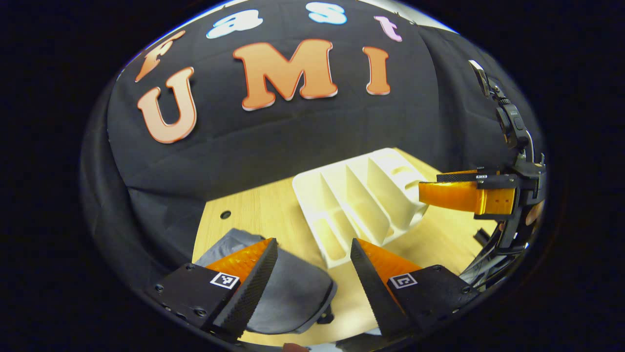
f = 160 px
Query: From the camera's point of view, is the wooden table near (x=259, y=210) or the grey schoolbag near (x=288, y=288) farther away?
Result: the wooden table
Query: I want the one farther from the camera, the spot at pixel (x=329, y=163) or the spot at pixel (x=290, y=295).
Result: the spot at pixel (x=329, y=163)
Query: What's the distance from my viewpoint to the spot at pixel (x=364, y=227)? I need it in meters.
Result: 0.433 m
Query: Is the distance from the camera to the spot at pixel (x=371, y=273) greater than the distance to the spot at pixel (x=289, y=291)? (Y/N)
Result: N
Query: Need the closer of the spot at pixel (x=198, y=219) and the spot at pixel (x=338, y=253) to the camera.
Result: the spot at pixel (x=338, y=253)
